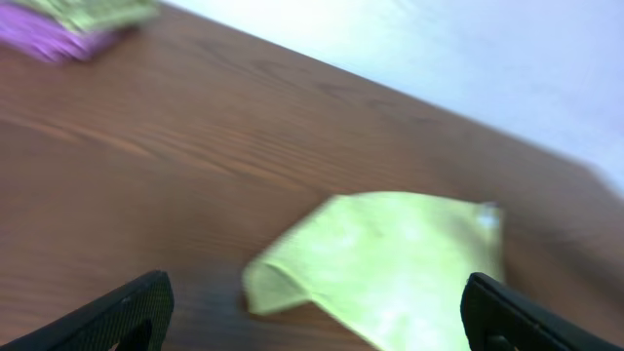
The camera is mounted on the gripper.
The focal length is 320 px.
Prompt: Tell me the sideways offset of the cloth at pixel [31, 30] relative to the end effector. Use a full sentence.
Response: The lateral shift required before the jaws line up with the cloth at pixel [31, 30] is 277 millimetres to the left.

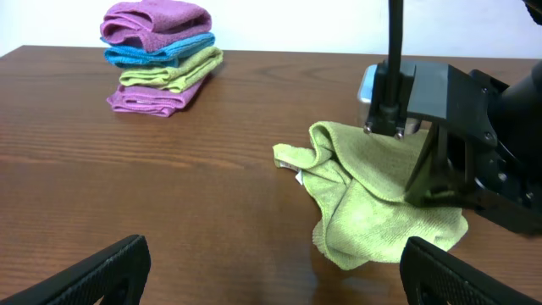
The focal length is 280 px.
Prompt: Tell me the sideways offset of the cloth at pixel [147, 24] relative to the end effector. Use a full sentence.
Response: The lateral shift required before the jaws line up with the cloth at pixel [147, 24] is 167 millimetres to the left.

